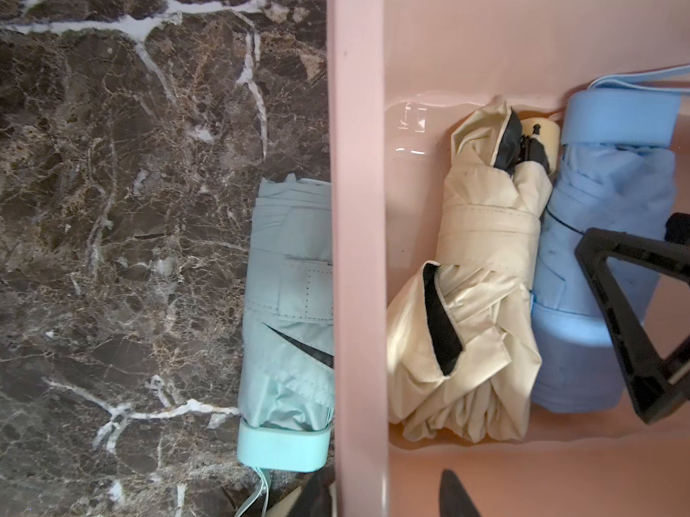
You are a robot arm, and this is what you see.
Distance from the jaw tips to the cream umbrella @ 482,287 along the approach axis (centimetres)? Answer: 8.8 centimetres in the pointing direction.
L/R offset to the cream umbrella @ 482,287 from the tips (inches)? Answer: 1.9 inches right, more or less.
